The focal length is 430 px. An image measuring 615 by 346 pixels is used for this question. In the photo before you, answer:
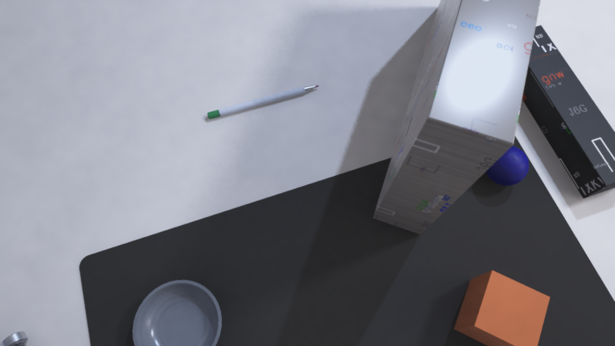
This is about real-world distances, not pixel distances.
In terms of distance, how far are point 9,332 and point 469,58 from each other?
466 mm

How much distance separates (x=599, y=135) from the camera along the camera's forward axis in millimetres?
454

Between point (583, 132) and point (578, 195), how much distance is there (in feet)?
0.228

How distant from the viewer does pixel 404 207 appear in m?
0.396

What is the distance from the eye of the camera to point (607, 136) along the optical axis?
1.489 feet

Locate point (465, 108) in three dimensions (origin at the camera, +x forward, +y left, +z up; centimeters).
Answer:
(26.1, -9.7, 4.0)

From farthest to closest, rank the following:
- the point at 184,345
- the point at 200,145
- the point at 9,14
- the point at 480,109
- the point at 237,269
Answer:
1. the point at 9,14
2. the point at 200,145
3. the point at 237,269
4. the point at 184,345
5. the point at 480,109

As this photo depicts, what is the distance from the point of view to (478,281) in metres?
0.404

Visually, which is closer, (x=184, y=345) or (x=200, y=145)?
(x=184, y=345)

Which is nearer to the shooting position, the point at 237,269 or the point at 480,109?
the point at 480,109

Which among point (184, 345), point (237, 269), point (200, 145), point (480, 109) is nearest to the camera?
point (480, 109)

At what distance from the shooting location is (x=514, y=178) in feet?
1.440

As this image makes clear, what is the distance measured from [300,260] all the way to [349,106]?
0.628ft

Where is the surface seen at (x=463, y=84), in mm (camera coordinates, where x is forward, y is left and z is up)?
(268, -98, 56)

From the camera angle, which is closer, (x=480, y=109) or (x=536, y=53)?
(x=480, y=109)

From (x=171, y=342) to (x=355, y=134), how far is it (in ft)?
0.949

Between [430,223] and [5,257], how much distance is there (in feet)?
1.396

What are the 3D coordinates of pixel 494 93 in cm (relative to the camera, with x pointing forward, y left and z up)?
(26.6, -11.6, 5.0)

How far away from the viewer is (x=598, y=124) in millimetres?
459

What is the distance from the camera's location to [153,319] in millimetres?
404

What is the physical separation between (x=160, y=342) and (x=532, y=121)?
0.469 meters

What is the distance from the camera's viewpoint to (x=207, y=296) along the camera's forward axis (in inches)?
15.93

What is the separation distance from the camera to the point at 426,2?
572 millimetres
